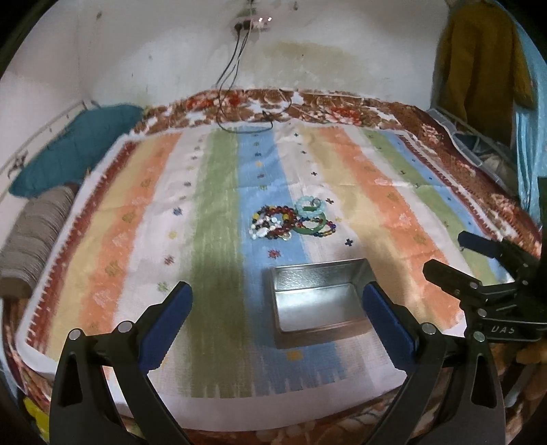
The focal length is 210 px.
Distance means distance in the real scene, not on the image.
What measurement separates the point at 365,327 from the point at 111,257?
1.484 ft

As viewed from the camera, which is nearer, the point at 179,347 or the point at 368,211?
the point at 179,347

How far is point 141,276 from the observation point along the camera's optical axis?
0.980ft

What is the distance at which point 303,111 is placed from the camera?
81.8cm

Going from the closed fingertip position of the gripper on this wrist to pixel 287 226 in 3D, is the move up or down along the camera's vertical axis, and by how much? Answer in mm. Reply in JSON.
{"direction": "up", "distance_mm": 35}

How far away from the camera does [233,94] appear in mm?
858

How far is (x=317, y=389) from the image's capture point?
198mm

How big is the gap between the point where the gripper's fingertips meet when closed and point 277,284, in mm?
166

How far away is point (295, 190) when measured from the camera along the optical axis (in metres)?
0.473

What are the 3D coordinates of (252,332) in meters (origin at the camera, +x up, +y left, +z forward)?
(-0.144, 0.034, 0.259)

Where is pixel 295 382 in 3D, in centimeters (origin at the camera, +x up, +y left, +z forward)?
(-19.3, -2.2, 20.7)

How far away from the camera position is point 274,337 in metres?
0.255

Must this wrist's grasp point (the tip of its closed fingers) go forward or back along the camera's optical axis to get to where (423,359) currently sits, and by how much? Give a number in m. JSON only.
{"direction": "back", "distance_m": 0.083}

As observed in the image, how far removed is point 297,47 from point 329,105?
0.343 metres

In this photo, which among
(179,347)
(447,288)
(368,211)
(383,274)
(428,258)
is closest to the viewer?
(447,288)

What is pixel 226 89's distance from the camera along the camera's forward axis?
0.857m

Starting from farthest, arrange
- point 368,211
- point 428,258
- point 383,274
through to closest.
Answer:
point 368,211 → point 428,258 → point 383,274

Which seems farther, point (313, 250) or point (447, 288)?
point (313, 250)

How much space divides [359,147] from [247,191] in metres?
0.462

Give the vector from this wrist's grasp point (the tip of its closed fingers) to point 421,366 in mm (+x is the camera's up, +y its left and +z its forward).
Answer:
(-12, -48, -85)

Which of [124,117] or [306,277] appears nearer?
[306,277]

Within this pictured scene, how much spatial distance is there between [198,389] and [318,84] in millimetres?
1204

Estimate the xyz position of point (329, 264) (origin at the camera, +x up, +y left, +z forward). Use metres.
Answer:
(-0.052, -0.070, 0.275)

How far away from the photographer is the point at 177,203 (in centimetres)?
42.8

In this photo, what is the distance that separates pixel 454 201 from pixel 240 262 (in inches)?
26.98

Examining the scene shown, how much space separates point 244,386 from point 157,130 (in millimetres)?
890

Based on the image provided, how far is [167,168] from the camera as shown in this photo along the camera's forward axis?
52.3 cm
